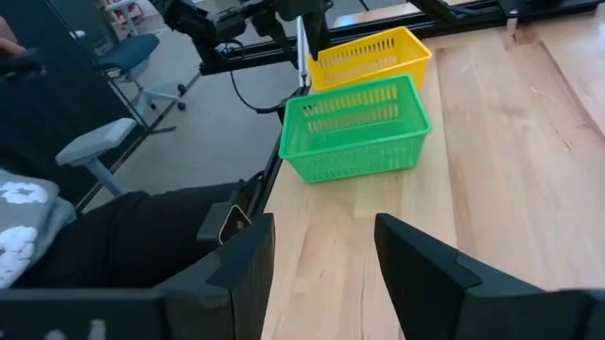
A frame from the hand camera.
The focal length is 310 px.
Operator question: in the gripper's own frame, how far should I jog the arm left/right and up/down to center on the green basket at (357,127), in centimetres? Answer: 6.4 cm right / 2.9 cm down
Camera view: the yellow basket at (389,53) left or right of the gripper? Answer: right
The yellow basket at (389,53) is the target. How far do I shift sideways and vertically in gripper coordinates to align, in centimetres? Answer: 12.7 cm right / 6.2 cm up
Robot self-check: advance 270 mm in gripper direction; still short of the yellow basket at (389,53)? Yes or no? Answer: yes
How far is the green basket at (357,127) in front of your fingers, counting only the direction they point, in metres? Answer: approx. 0.298 m
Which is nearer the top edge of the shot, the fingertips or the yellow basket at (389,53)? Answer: the yellow basket at (389,53)
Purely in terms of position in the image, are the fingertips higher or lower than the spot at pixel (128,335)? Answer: higher
